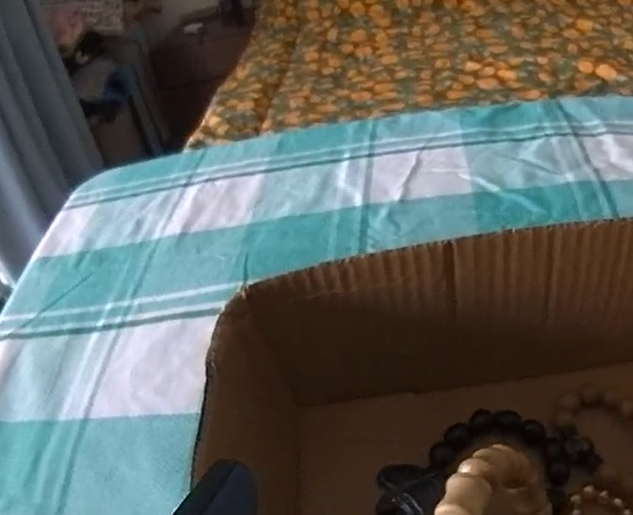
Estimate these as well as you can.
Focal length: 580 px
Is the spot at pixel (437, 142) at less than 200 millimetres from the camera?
No.
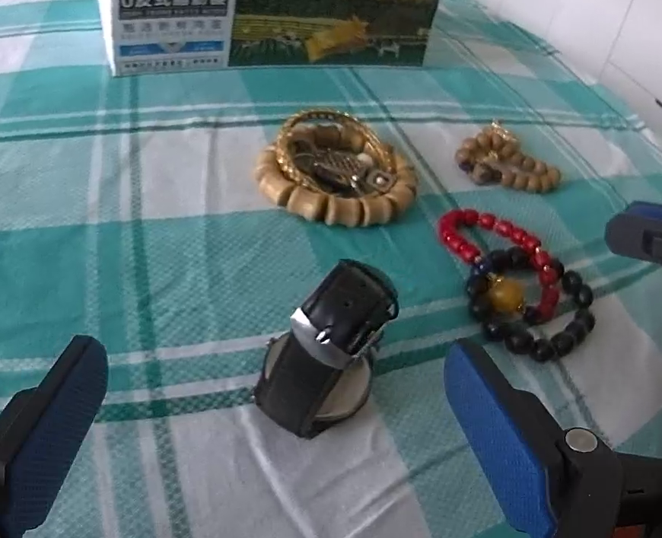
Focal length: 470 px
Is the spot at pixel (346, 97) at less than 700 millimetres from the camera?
Yes.
